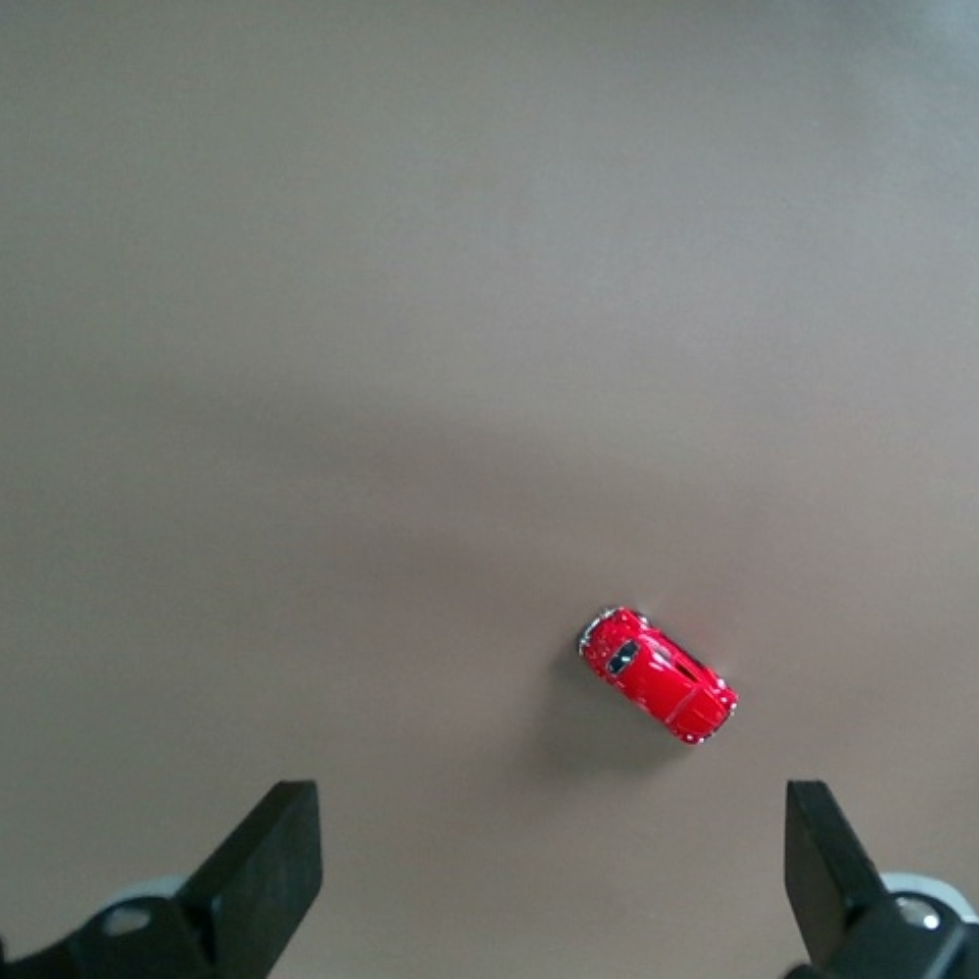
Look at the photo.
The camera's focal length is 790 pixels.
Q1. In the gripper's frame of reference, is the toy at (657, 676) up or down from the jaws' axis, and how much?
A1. down 7.7 centimetres

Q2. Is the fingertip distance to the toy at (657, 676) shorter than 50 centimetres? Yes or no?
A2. yes

